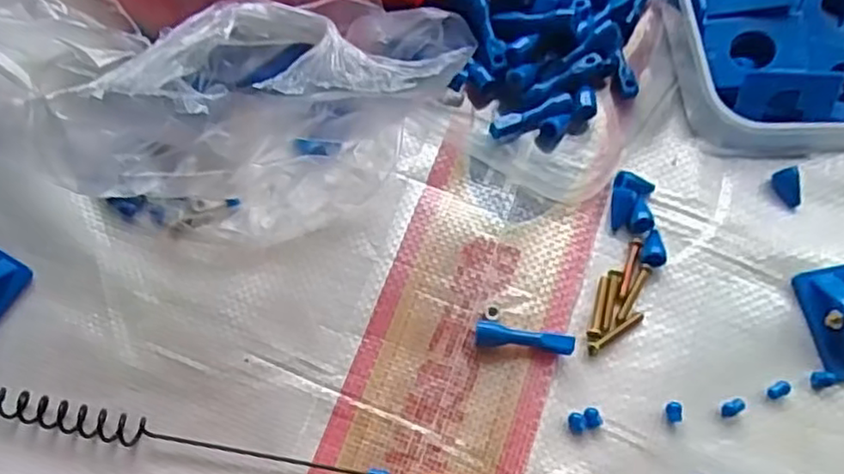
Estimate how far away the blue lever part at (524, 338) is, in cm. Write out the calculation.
Opposite edges: (474, 332), (575, 344)
Actual span: about 3.9 cm
Span in the image = sqrt((575 - 474)^2 + (344 - 332)^2) = 102 px
Focal length: about 680 px
Distance = focal length * actual span / span in the image = 680 * 3.9 / 102 = 26.0 cm
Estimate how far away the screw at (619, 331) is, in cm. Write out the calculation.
Opposite edges: (587, 351), (643, 312)
Actual span: about 2.7 cm
Span in the image = sqrt((643 - 587)^2 + (351 - 312)^2) = 68 px
Distance = focal length * actual span / span in the image = 680 * 2.7 / 68 = 27.0 cm
